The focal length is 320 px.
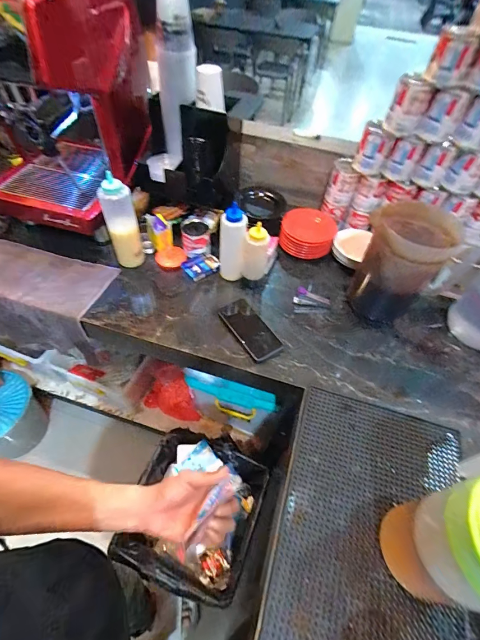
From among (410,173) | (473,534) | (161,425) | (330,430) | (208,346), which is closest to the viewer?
(473,534)

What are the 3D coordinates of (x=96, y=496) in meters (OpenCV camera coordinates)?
(-0.191, 0.235, 0.428)

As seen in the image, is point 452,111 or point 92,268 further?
point 92,268

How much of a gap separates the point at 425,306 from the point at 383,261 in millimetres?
277

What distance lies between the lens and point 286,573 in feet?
1.577

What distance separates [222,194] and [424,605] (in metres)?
0.940

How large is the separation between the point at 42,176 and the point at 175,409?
88.9 centimetres

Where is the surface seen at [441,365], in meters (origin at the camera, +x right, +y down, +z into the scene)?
(0.449, 0.102, 0.717)

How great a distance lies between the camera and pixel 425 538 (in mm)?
387

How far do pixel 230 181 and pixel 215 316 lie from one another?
39.6cm

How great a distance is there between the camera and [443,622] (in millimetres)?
454

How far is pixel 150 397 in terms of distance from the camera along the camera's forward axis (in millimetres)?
1339

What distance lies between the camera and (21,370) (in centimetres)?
134.5

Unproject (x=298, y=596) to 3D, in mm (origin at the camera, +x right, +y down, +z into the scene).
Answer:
(84, 400, 466)

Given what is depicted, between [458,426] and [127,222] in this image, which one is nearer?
[458,426]

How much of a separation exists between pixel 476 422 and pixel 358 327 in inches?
11.55

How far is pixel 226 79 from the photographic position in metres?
1.673

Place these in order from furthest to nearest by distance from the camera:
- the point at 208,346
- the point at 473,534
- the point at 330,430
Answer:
the point at 208,346
the point at 330,430
the point at 473,534

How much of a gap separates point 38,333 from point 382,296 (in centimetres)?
88.7

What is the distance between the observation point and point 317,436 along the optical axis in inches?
23.81

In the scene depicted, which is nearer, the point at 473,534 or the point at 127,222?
the point at 473,534

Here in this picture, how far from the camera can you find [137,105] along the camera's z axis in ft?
2.627

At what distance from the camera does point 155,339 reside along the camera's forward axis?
721 millimetres
